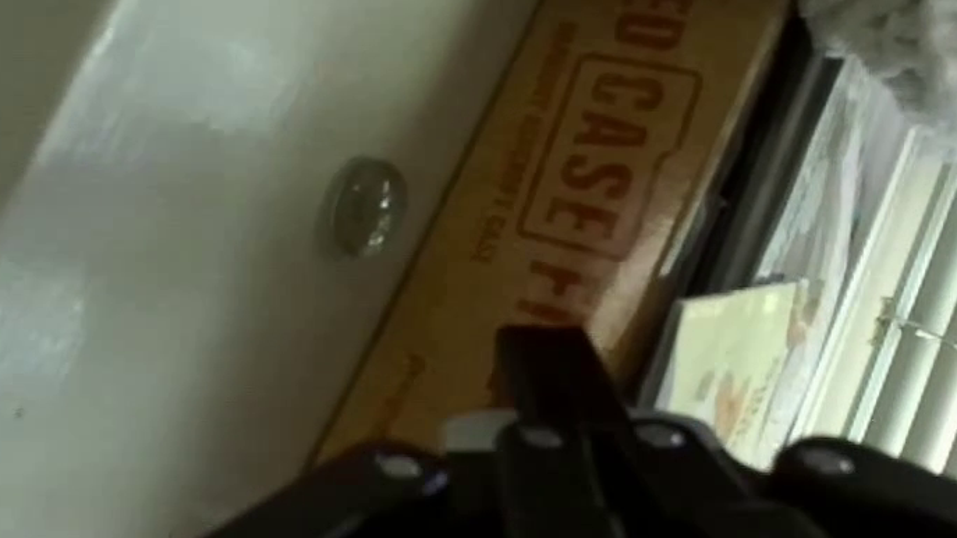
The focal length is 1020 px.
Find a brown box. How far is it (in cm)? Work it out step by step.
Pixel: (602, 144)
Endpoints: (470, 150), (676, 252)
Size in pixels = sqrt((676 - 470)^2 + (252 - 150)^2) = 230 px
Physical size ≈ 5.2 cm
Distance from the camera = focal length * physical size / size in pixels = 1020 * 5.2 / 230 = 23.1 cm
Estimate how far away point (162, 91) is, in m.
0.149
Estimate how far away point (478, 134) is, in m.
0.242
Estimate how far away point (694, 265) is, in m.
0.246
